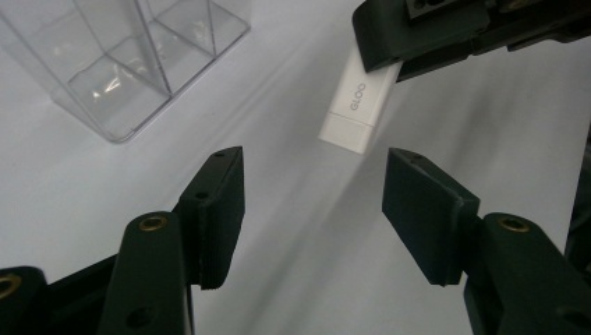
[INFO] lens-to-white glue stick at (357, 101) distance: 11.7cm.
[INFO] the spot at (354, 274) distance from viewpoint: 15.8cm.
[INFO] the spot at (474, 112) vs the spot at (109, 120) farther: The spot at (474, 112).
[INFO] the spot at (75, 92) depth (from camera): 18.0cm.
[INFO] the spot at (140, 152) z-depth: 17.1cm.
